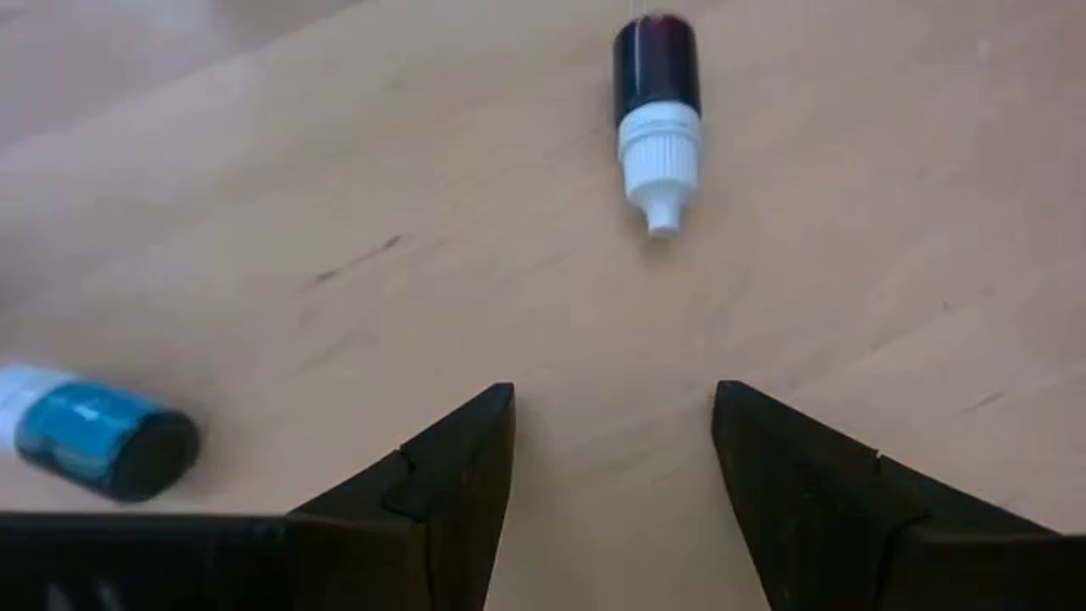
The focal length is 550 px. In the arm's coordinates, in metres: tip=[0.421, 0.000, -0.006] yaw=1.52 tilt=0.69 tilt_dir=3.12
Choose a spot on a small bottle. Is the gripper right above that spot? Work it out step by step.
Small bottle: pixel (92, 431)
Where the gripper would land: (598, 407)
Error right in the image ≈ -0.090 m
Error up in the image ≈ -0.007 m
Image right, in the arm's axes = (cos(yaw), sin(yaw)) = (cos(1.52), sin(1.52)) = (0.051, 0.999)
Image up, in the arm's axes = (-sin(yaw), cos(yaw)) = (-0.999, 0.051)
Move = error right * image right + error up * image up = -0.090 * (0.051, 0.999) + (-0.007) * (-0.999, 0.051) = (0.002, -0.090) m
Target = tip + move = (0.421, 0.000) + (0.002, -0.090) = (0.423, -0.090) m
Length of the move = sqrt(0.002^2 + (-0.090)^2) = 0.090 m
Lined up (within 0.02 m)? 0.090 >= 0.02, so no
